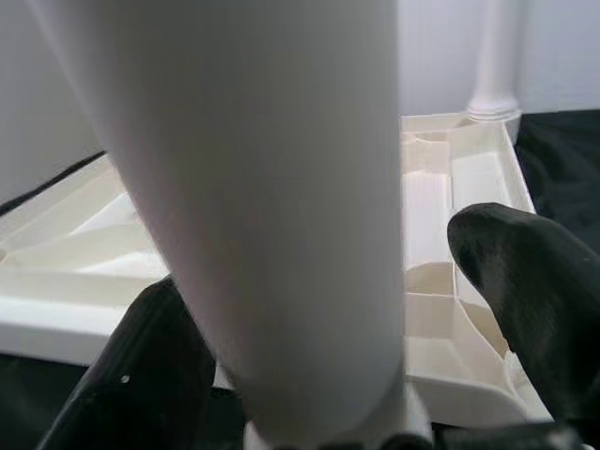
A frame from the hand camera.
Input: Now find how far the point at [363, 336] is from the point at [177, 12].
[A] 22 mm
[B] 49 mm
Output: [B]
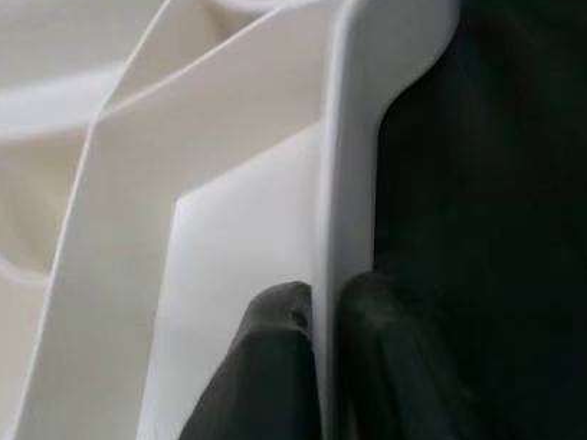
Input: Now find how far the point at [425, 327] is from the point at [374, 243].
[A] 30 mm
[B] 43 mm
[C] 21 mm
[D] 15 mm
Output: [B]
